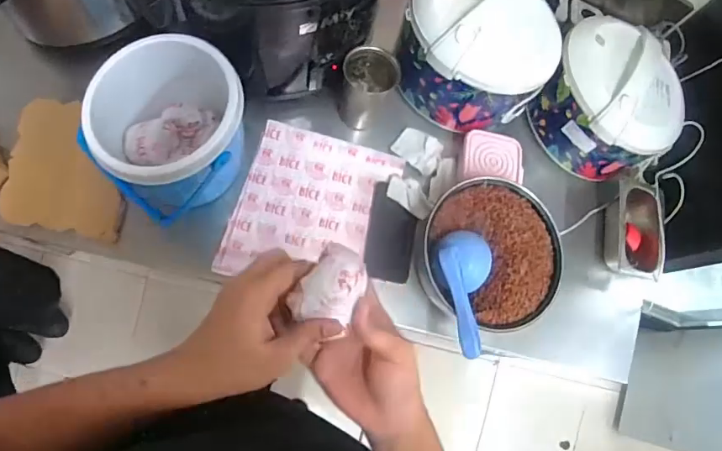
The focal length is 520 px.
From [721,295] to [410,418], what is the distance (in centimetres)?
131.8

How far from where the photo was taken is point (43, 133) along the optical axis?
81.1 centimetres

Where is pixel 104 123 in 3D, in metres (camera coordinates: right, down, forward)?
(-0.362, -0.159, 0.674)

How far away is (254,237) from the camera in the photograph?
2.766 ft

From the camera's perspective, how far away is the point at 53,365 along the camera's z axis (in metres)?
1.40

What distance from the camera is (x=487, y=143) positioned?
866 millimetres

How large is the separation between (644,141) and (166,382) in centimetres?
80.2

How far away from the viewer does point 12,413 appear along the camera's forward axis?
328 mm

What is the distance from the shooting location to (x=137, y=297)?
1524mm

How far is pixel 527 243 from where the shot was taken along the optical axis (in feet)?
2.57

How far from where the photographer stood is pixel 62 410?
34.4 centimetres

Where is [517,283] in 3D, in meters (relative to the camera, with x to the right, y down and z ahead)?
(0.242, 0.082, 0.769)

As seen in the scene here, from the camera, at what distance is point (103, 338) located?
1490mm

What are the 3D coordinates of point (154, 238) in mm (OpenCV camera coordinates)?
(-363, 18, 862)
